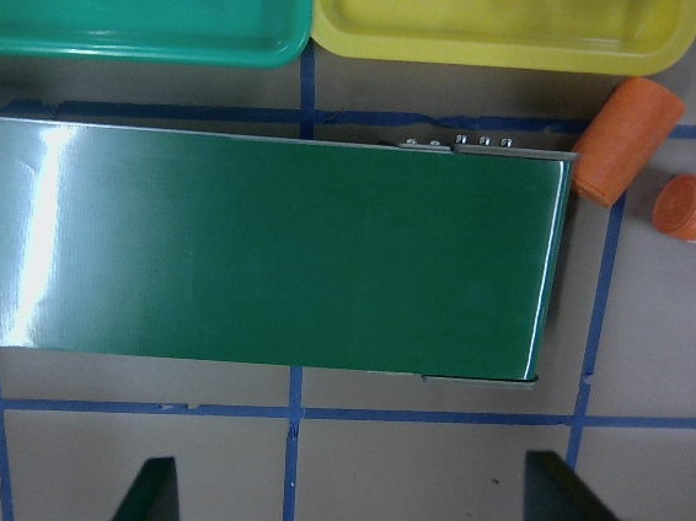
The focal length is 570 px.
- How big is the gap between the gripper tips and the yellow tray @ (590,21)? (in inches) No need to be exact.
= 15
